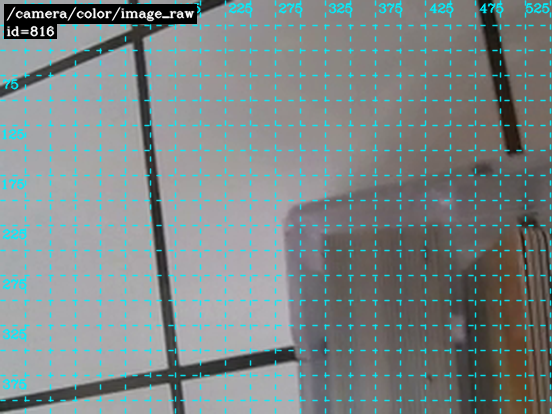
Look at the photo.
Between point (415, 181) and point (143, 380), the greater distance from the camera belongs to point (143, 380).
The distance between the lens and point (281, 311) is 19.4 cm.
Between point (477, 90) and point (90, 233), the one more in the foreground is point (477, 90).
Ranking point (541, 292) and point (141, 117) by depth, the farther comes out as point (141, 117).
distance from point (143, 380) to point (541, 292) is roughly 13.5 cm
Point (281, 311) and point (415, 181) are 4.7 cm apart.
